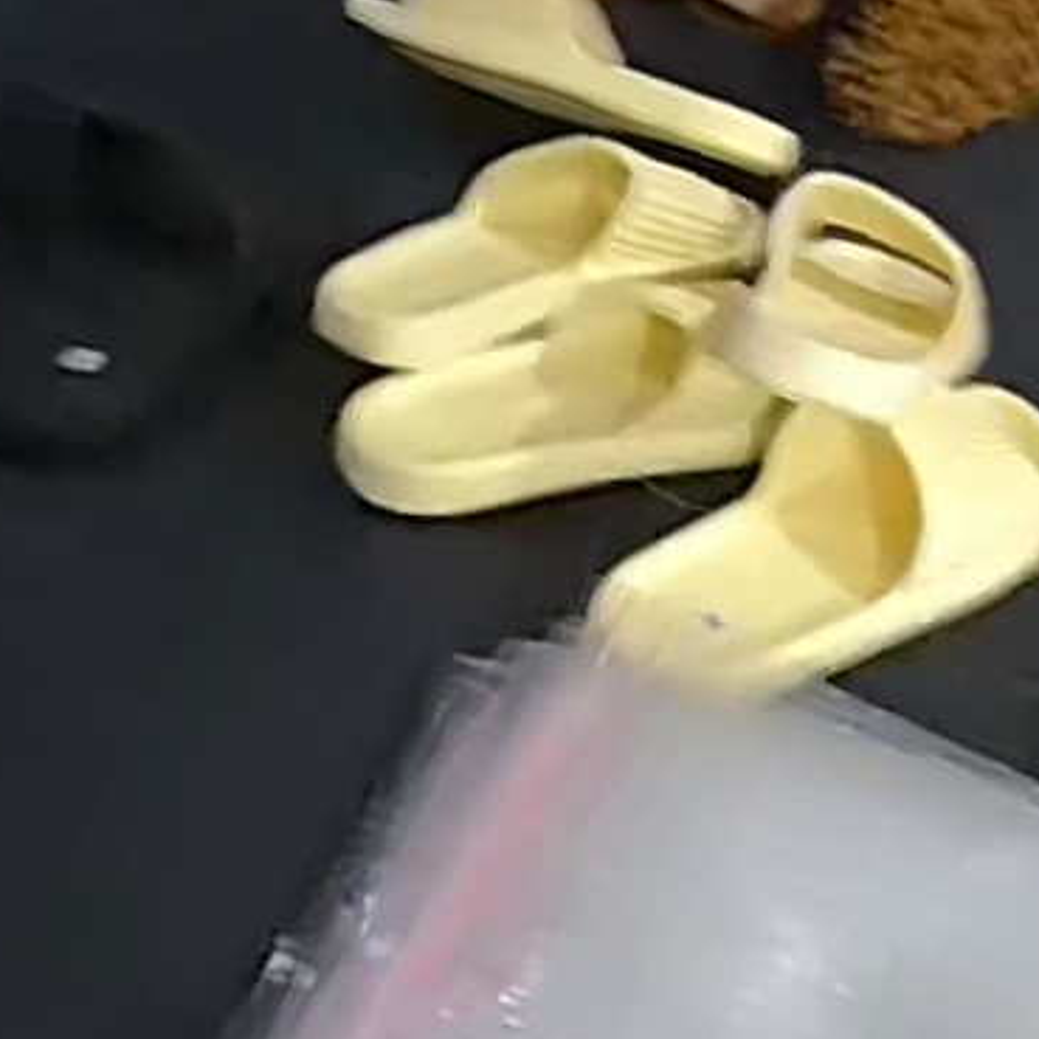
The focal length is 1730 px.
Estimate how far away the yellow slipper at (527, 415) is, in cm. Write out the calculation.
Opposite edges: (335, 463), (768, 390)
True size across the view ≈ 19.5 cm
Size in pixels = sqrt((768 - 335)^2 + (463 - 390)^2) = 439 px
Depth = focal length * true size / size in pixels = 1730 * 19.5 / 439 = 76.8 cm
